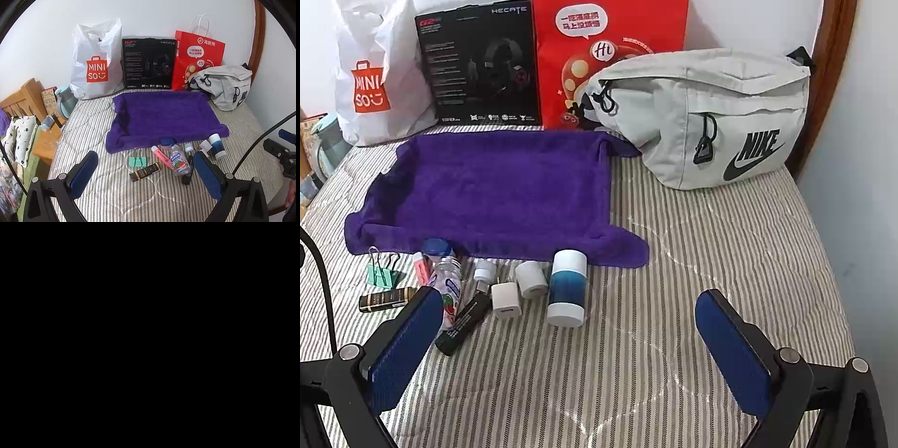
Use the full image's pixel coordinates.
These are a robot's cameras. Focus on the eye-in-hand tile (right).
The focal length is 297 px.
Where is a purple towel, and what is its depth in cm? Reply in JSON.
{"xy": [495, 190], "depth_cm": 41.4}
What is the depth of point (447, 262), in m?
0.305
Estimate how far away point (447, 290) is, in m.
0.276
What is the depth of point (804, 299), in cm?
27.5
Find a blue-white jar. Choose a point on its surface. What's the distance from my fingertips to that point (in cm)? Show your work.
Where the fingertips would meet: pixel (572, 285), depth ≈ 12.9 cm
Blue-white jar: pixel (567, 286), depth ≈ 28.3 cm
Forward = object depth - fingertip depth = 28.3 - 12.9 = 15.4 cm
Right of the fingertips ≈ -0.3 cm
Down from the fingertips ≈ 4.4 cm
Total distance = √(forward² + right² + down²) = √(15.4² + (-0.3)² + 4.4²) = 16.0 cm
